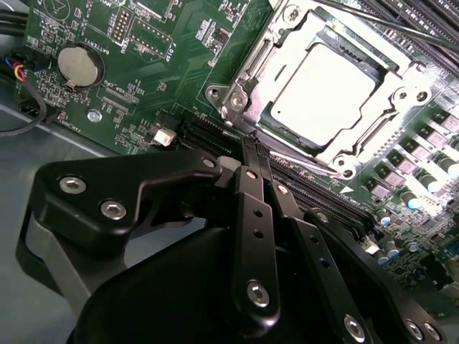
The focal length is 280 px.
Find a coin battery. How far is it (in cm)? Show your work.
Position in the image: (81, 64)
Opposite edges: (60, 72), (101, 57)
Apparent size = √((101 - 60)² + (72 - 57)²) = 44 px
Real size ≈ 2.3 cm
Distance from the camera = focal length · real size / apparent size = 280 · 2.3 / 44 = 14.6 cm
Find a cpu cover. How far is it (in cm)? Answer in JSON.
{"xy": [259, 109], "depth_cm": 14.8}
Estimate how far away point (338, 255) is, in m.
0.102
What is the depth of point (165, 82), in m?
0.150
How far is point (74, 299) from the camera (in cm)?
6.2
